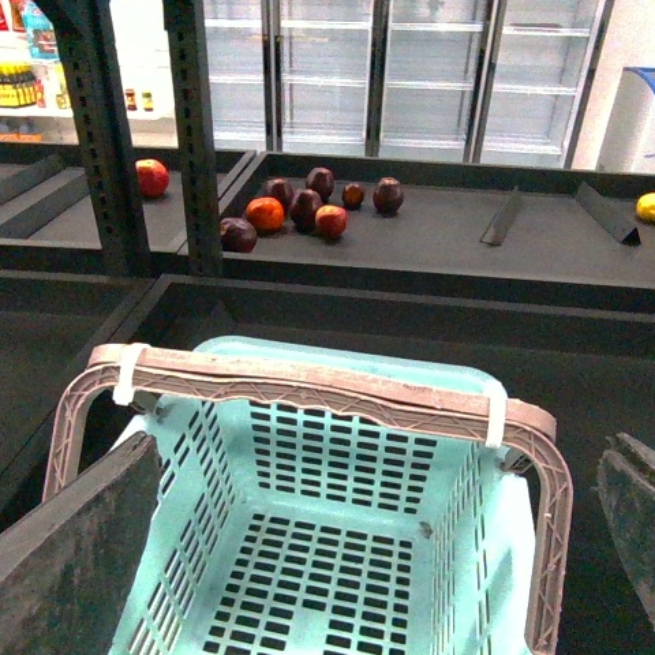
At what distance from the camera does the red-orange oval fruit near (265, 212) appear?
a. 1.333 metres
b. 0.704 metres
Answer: a
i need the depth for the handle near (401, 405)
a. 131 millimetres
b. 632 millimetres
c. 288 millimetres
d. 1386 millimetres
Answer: c
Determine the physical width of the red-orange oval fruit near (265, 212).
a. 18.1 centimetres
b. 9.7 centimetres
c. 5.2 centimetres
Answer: b
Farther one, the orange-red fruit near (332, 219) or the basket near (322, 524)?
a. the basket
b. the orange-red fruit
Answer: b
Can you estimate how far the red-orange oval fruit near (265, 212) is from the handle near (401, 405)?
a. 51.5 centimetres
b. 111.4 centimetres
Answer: b
